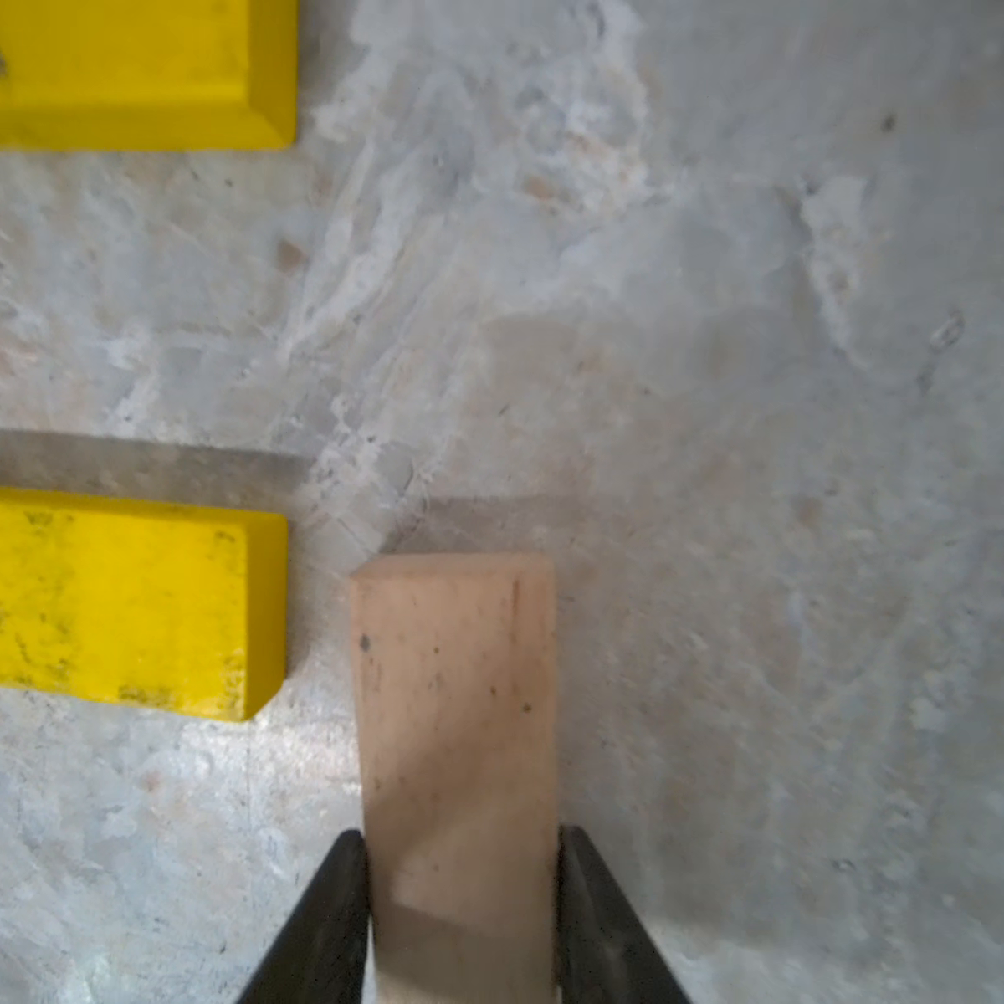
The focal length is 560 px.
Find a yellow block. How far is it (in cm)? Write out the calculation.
Location: (119, 601)
Edge pixels: (2, 684), (22, 490)
Size in the image = sqrt((22 - 2)^2 + (684 - 490)^2) = 195 px
Real size: about 3.1 cm
Distance from the camera = focal length * real size / size in the image = 560 * 3.1 / 195 = 8.9 cm
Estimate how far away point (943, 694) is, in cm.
8.8
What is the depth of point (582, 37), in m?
0.081
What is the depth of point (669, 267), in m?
0.084
